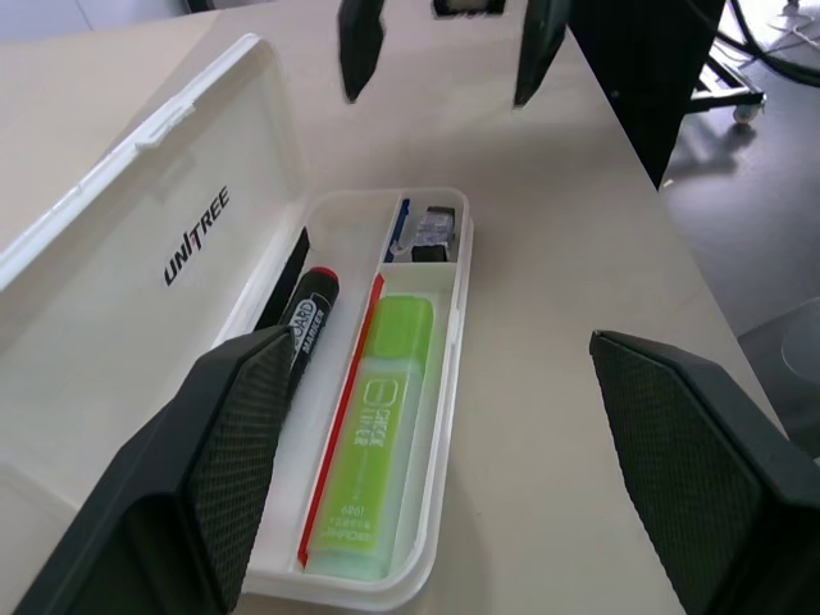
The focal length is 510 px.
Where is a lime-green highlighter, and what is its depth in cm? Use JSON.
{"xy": [351, 543], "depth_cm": 14.8}
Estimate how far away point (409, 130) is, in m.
0.326
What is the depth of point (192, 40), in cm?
52.7
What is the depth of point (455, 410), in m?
0.185
